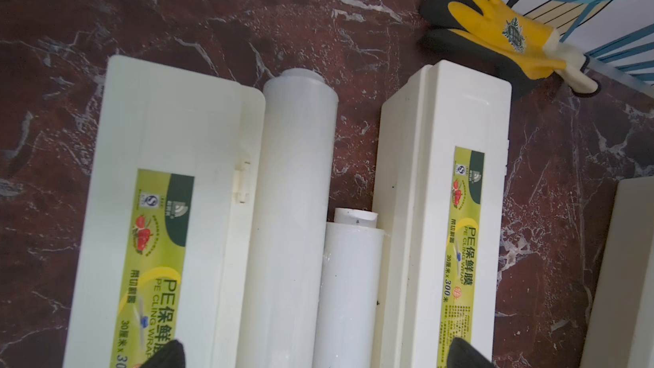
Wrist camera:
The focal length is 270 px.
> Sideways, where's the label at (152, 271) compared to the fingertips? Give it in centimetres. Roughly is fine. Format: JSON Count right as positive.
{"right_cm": -9}
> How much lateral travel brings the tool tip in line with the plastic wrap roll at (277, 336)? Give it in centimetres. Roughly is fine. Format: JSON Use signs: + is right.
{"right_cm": -3}
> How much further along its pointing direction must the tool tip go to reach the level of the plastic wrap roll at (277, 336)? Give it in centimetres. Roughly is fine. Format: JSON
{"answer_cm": 7}
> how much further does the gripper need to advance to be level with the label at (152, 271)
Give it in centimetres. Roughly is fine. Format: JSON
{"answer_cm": 5}
